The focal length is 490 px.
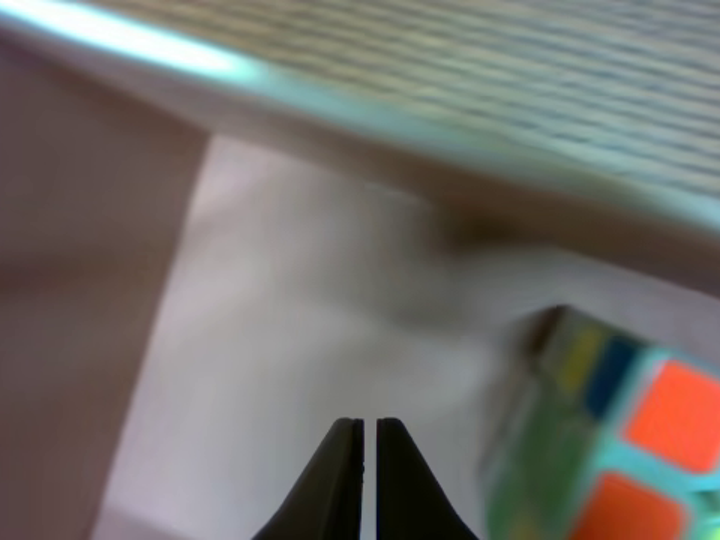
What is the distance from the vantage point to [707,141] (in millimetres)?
126

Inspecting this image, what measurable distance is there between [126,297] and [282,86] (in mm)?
83

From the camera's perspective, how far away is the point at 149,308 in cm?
15.5

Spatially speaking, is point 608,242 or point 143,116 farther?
point 143,116

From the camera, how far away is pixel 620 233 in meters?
0.130

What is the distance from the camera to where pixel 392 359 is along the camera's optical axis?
0.142 metres

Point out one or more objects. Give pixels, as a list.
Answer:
- colourful puzzle cube (665, 449)

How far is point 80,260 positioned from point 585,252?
0.513 ft

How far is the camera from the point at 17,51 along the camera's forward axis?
0.519 feet

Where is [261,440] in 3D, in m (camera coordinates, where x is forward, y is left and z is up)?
(0.150, 0.030, -0.052)

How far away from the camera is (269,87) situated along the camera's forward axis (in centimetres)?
14.3

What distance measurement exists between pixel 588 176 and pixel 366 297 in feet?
0.228

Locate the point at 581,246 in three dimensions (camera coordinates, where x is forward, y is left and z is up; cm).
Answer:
(13.2, -6.0, 0.6)

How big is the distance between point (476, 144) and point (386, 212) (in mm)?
31

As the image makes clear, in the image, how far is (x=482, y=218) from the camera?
0.136 meters

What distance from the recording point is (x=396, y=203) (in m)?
0.139
